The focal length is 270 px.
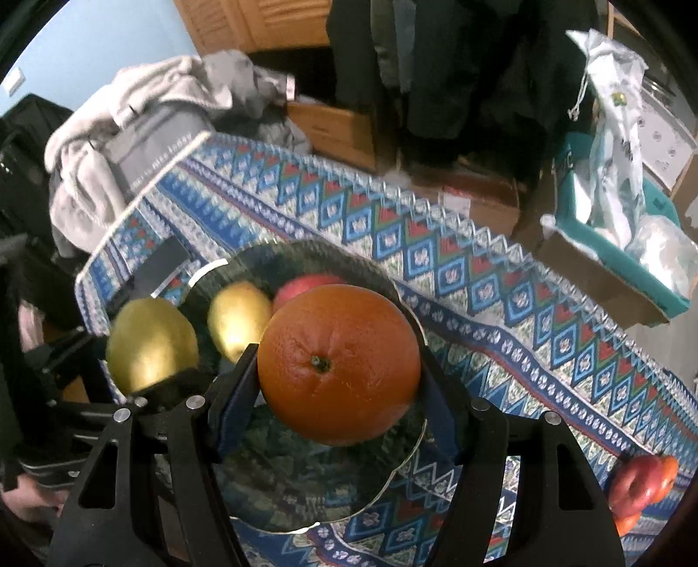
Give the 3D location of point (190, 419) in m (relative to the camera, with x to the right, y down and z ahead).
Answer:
(-0.043, 0.040, 0.063)

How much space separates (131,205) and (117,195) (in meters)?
0.040

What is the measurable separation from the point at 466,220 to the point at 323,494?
0.935 feet

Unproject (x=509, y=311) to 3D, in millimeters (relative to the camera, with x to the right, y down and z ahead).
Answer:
(139, 23, 185)

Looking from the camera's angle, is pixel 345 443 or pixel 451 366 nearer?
pixel 345 443

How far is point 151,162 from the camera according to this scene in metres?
0.390

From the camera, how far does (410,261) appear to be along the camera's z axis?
250 mm

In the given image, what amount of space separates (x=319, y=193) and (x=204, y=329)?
19.5cm

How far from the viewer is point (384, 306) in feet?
0.320

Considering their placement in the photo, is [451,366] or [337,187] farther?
[337,187]

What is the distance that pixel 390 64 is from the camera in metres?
0.354

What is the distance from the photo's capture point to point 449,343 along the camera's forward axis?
0.206m

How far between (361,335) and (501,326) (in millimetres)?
155

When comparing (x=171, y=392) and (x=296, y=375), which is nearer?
(x=296, y=375)

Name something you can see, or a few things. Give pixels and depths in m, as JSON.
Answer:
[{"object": "orange", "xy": [337, 363], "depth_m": 0.082}]

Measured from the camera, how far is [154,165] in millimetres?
400

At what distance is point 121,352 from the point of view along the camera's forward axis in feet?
0.400

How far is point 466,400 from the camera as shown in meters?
0.073
